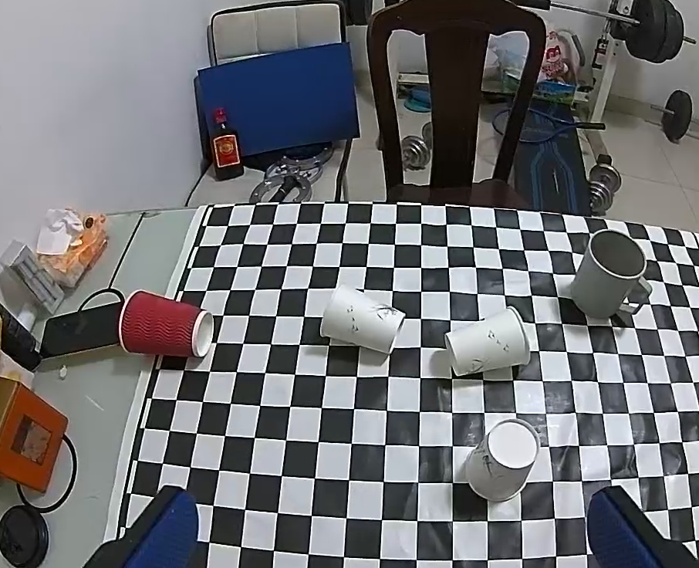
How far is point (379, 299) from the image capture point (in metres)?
0.657

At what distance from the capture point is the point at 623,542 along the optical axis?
0.261 ft

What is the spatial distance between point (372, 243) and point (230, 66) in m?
0.861

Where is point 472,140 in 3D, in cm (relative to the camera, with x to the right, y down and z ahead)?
(31.5, -38.4, 118.2)

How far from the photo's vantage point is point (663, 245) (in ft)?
2.245

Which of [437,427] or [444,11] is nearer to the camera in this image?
[437,427]

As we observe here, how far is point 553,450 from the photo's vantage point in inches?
19.68

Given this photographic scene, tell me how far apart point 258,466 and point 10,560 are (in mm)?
396

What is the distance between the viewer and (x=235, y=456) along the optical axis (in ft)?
1.751

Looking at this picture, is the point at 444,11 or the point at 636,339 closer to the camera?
the point at 636,339

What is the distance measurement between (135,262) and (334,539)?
55.3 cm

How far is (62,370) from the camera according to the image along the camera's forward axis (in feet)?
2.081

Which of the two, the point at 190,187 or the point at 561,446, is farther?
the point at 190,187

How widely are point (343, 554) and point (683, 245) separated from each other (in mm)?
740

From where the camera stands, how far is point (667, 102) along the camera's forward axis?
2.107m

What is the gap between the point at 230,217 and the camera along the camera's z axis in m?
0.790

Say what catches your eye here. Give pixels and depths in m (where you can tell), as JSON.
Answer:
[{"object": "dark wooden chair", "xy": [455, 89], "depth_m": 1.093}, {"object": "checkered table", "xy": [356, 544], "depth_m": 0.458}, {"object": "red paper cup", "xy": [164, 326], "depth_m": 0.579}, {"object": "grey mug", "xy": [609, 272]}, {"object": "orange box", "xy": [14, 436], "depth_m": 0.469}]

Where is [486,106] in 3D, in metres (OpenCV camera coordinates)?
(0.646, -0.885, 2.145)
